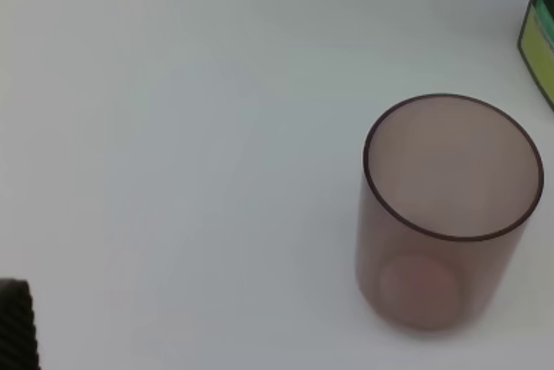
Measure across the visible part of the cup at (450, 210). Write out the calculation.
Actual size ≈ 9.9 cm
Endpoints: (442, 329), (458, 96)
Size in the image = √((458 − 442)² + (329 − 96)²) = 234 px
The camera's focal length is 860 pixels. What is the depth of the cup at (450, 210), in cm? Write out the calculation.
Distance from the camera = focal length × actual size ÷ size in the image = 860 × 9.9 ÷ 234 = 36.4 cm
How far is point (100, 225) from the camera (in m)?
0.41
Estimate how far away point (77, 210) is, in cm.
41.6
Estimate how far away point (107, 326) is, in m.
0.38
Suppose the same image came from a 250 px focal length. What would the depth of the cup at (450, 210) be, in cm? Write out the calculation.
Distance from the camera = focal length × actual size ÷ size in the image = 250 × 9.9 ÷ 234 = 10.6 cm
